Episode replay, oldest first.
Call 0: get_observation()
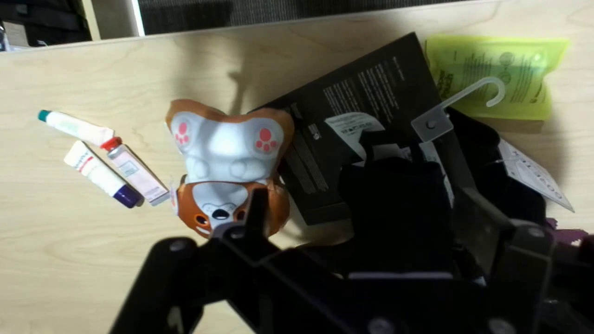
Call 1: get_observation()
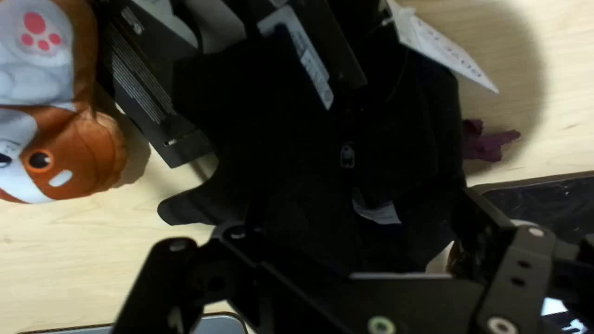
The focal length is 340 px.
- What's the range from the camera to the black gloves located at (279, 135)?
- Estimated at 0.168 m.
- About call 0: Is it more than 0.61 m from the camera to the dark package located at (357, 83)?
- no
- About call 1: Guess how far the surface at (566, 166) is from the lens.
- Close to 0.253 m.
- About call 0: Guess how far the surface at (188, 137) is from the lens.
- Estimated at 0.267 m.
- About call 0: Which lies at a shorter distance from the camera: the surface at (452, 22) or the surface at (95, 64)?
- Going with the surface at (452, 22).
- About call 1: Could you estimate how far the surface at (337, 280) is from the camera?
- Maybe 0.087 m.
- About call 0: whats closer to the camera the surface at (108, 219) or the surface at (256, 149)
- The surface at (256, 149) is closer to the camera.
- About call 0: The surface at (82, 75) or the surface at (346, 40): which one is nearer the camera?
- Pretty sure it's the surface at (346, 40).
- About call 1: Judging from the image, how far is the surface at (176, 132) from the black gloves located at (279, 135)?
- approx 0.096 m
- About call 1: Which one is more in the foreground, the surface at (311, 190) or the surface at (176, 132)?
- Closer: the surface at (311, 190)
